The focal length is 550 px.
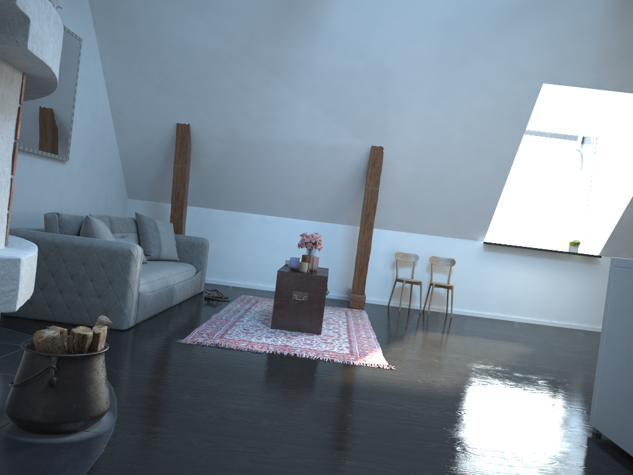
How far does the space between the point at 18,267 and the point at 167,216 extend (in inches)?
202

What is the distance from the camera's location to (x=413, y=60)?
5471 millimetres

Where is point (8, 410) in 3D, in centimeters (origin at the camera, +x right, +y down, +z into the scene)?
(-116, 65, 206)

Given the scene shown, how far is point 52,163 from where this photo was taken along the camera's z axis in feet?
16.7

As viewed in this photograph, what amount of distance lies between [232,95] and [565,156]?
9.30 meters

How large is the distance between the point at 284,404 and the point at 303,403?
0.11 m

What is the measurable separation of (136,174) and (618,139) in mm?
5943

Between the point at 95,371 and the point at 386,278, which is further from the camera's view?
the point at 386,278

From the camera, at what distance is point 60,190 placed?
5301 mm

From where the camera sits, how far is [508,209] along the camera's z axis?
2252 centimetres

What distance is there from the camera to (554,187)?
22.4m

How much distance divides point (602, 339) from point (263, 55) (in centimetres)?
416

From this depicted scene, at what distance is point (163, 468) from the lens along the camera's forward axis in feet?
6.23

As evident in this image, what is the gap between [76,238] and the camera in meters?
3.89

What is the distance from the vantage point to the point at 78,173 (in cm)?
561

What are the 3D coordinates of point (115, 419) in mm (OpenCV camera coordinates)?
(-840, 760, 2290)

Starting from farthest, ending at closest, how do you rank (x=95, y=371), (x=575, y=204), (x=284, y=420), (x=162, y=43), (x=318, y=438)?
(x=575, y=204) → (x=162, y=43) → (x=284, y=420) → (x=318, y=438) → (x=95, y=371)

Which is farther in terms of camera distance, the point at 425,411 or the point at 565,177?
the point at 565,177

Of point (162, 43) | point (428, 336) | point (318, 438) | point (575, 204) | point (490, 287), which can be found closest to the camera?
point (318, 438)

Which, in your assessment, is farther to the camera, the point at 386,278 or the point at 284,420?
the point at 386,278

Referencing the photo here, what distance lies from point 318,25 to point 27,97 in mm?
3241

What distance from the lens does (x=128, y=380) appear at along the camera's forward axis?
2.80 metres

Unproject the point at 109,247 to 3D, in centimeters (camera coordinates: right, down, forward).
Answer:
(-145, 7, 384)
